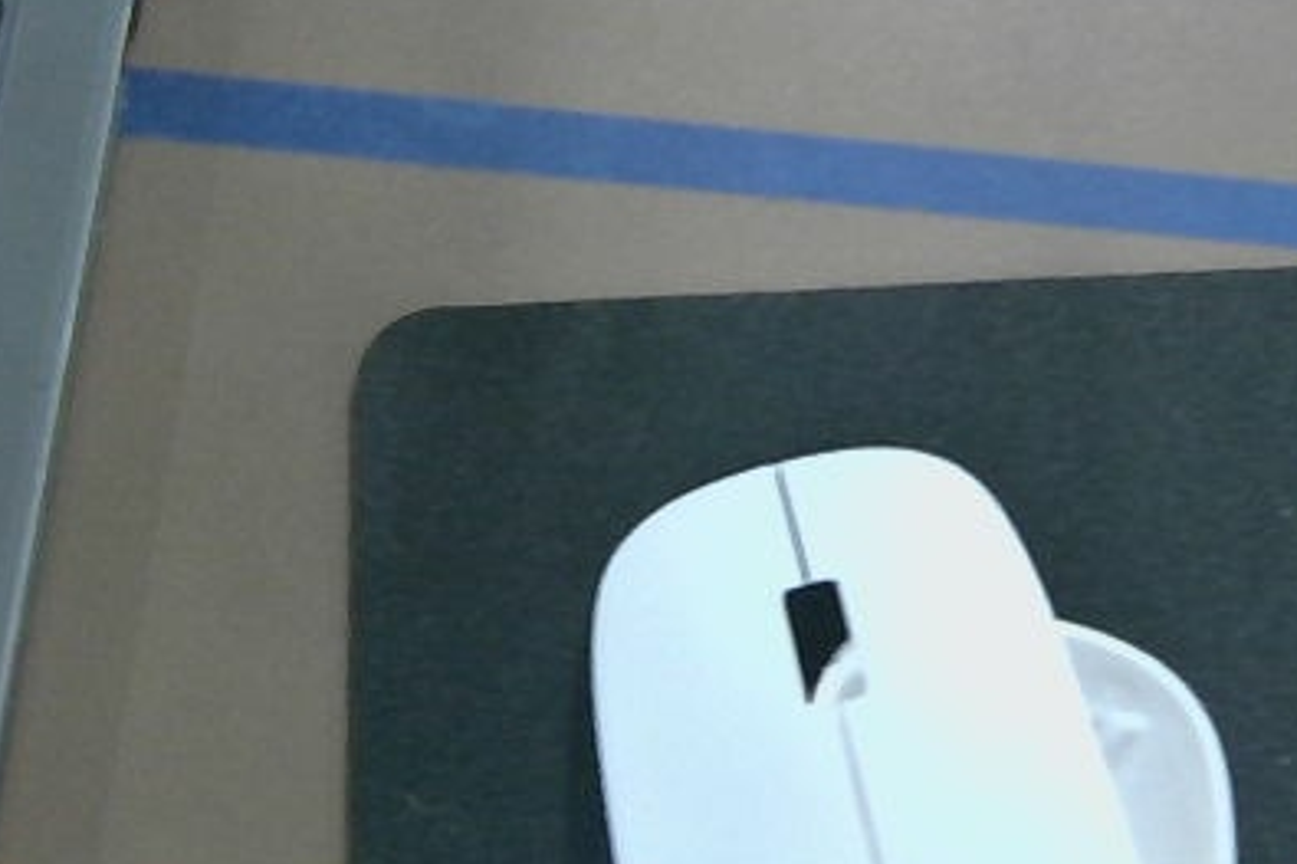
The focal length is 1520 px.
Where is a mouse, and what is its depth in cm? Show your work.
Location: (773, 859)
Edge pixels: (609, 815), (1099, 740)
Apparent span = sqrt((1099 - 609)**2 + (815 - 740)**2) = 496 px
True span ~ 6.3 cm
Distance = focal length * true span / apparent span = 1520 * 6.3 / 496 = 19.3 cm
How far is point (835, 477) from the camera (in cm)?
20.9
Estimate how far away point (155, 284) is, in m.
0.22
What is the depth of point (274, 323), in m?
0.22
